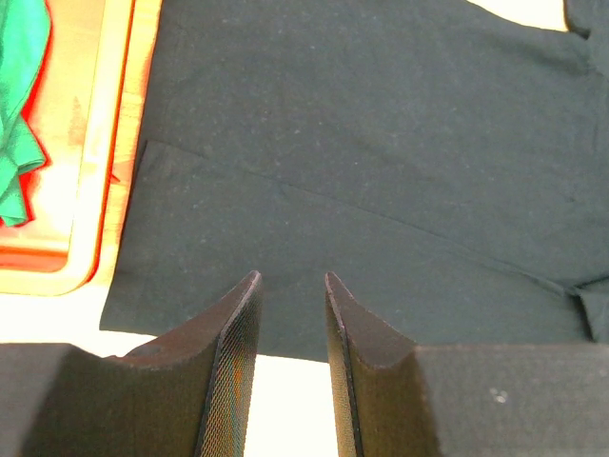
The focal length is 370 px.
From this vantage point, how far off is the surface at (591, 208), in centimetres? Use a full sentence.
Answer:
From where the picture was taken, the surface at (591, 208) is about 40.1 cm away.
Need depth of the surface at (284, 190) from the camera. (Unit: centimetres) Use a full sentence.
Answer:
The distance between the lens and the surface at (284, 190) is 30.9 cm.
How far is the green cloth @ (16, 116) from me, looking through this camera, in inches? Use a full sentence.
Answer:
The camera sees the green cloth @ (16, 116) at a depth of 9.7 in.
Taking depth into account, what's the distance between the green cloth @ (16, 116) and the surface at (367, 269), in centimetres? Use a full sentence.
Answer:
The 3D distance between the green cloth @ (16, 116) and the surface at (367, 269) comes to 28.3 cm.
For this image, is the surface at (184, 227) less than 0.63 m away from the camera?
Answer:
Yep
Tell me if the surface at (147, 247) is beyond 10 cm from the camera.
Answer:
Yep
